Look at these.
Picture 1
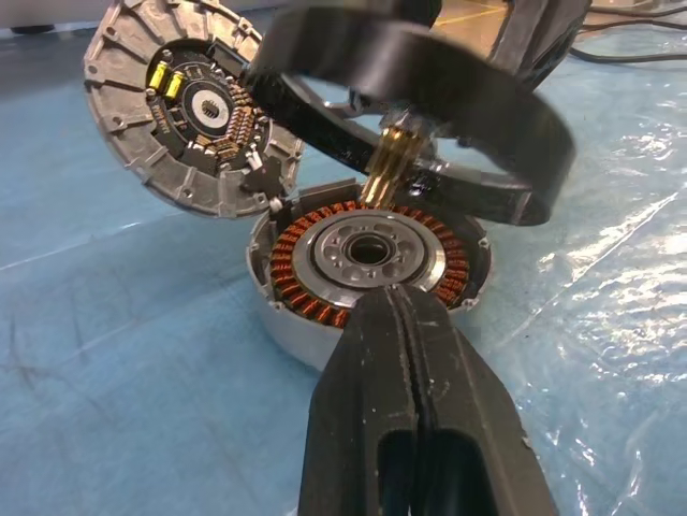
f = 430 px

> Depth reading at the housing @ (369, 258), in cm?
16.6 cm.
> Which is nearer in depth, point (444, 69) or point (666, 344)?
Point (444, 69).
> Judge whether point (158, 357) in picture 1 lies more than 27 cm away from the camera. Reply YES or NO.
NO.
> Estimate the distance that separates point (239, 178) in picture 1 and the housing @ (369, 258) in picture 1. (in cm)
6.2 cm.
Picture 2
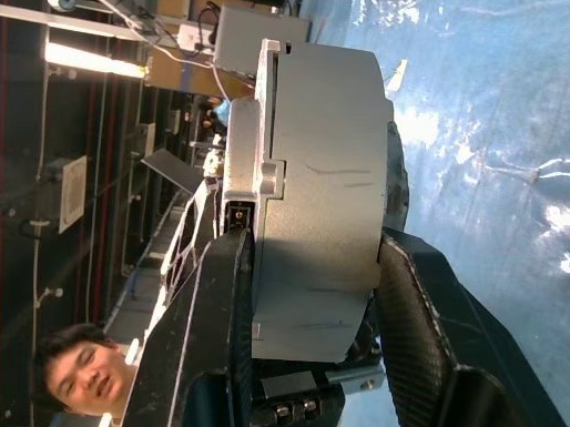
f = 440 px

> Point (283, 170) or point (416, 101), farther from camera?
Point (416, 101).
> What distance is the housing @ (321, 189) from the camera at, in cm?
8.7 cm.
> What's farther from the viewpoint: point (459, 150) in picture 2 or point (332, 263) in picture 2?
Point (459, 150) in picture 2.
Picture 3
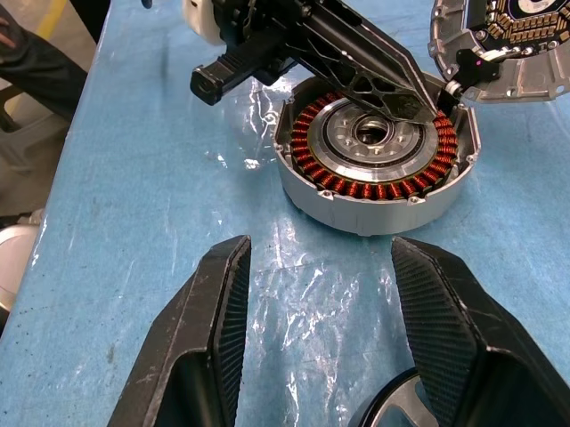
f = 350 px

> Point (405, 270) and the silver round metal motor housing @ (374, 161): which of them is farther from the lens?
The silver round metal motor housing @ (374, 161).
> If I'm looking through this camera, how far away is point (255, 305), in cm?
15.6 cm.
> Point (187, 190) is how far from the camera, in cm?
19.9 cm.
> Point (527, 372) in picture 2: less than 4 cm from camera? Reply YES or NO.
NO.
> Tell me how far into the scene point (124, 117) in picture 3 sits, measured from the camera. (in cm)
24.4 cm.
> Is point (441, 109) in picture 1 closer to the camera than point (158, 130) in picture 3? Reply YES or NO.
YES.
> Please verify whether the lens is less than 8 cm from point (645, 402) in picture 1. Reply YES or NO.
NO.
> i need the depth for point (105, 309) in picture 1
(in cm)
18.1 cm.
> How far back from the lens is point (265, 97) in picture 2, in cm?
9.1 cm.
